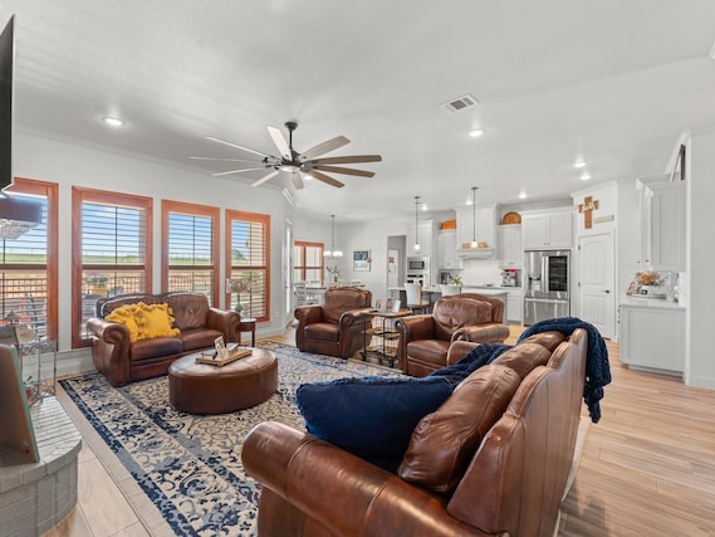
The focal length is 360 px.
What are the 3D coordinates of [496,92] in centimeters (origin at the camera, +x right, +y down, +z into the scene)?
(119, -151, 314)

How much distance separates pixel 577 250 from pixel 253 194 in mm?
6325

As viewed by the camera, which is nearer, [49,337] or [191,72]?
[191,72]

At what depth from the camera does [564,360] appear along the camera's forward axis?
4.93 feet

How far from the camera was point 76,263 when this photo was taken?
4.21 metres

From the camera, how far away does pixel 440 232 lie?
32.1ft

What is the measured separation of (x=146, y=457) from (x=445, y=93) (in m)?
3.62

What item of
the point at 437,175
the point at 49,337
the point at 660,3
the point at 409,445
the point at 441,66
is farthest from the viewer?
the point at 437,175

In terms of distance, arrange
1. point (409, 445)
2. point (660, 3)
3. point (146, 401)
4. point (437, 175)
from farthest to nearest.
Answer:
point (437, 175)
point (146, 401)
point (660, 3)
point (409, 445)

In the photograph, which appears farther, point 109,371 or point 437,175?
point 437,175

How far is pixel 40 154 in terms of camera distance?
155 inches

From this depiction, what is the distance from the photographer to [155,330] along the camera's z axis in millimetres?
4147

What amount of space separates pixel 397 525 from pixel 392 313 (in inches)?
162

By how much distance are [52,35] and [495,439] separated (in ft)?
11.0

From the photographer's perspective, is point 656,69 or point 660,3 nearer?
point 660,3

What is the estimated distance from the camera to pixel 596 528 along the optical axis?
188cm

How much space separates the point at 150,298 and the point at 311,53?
3.62m

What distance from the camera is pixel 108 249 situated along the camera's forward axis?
4494mm

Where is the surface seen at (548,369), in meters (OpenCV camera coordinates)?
(0.67, 0.36, 1.30)

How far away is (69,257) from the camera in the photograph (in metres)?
4.15

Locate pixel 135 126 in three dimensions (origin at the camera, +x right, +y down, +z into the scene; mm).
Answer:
(-2396, -1529, 3772)

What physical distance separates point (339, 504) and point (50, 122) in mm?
4668

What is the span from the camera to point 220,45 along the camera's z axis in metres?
2.41
